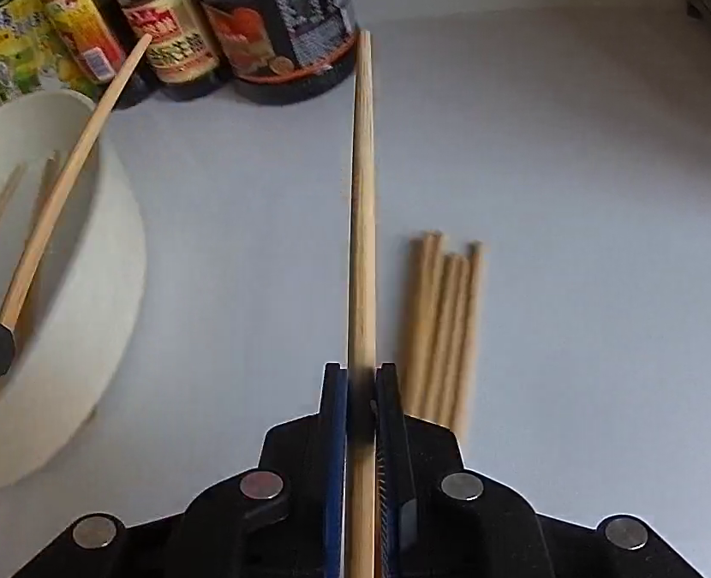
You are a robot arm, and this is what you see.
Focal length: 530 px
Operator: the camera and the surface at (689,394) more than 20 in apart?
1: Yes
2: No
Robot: 2
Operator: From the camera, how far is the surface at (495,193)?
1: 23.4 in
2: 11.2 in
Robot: 2
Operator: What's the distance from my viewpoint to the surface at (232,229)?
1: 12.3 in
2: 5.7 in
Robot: 1
